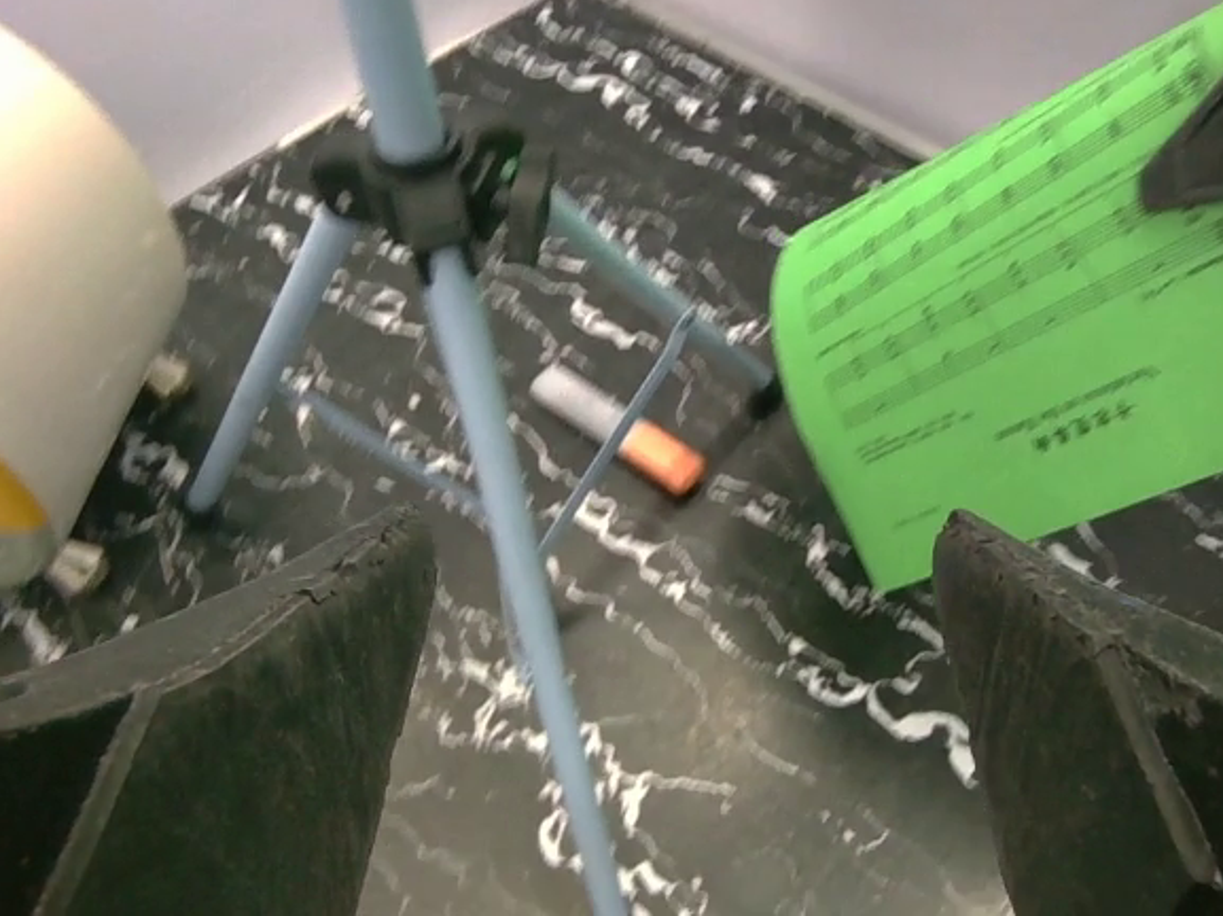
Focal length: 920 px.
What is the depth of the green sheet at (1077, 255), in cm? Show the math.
Physical span ≈ 13.3 cm
Edges: (1010, 121), (1190, 480)
Span in the image = √((1190 - 1010)² + (480 - 121)²) = 402 px
Depth = focal length × physical span / span in the image = 920 × 13.3 / 402 = 30.4 cm
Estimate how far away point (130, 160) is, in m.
0.434
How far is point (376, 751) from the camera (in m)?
0.123
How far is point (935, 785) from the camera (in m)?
0.434
